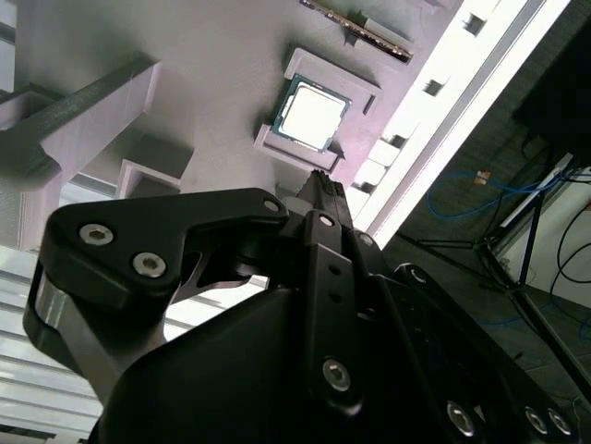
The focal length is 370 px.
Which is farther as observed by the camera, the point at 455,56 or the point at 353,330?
the point at 455,56

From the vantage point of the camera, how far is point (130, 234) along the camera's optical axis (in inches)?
3.12

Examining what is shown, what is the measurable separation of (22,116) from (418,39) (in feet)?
0.762

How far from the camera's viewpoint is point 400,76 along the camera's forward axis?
0.219 metres

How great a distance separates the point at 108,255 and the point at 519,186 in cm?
142.6

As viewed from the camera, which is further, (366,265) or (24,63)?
(24,63)

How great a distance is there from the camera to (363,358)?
0.072m

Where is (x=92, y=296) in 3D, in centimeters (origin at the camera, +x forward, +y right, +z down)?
(7.1, -4.0, 1.5)

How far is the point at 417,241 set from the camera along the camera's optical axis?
1.210 m

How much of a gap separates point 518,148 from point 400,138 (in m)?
1.131

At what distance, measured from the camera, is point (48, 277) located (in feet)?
0.242

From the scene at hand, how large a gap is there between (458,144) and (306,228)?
0.605 ft

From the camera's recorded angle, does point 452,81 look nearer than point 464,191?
Yes

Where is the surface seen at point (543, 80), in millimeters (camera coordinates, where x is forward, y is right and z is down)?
(1046, 721, -402)

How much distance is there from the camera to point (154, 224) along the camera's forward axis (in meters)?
0.085

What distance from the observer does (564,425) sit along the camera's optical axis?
0.080 meters

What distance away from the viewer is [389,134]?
0.817 feet

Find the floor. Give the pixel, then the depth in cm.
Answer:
[462,212], 130.2 cm
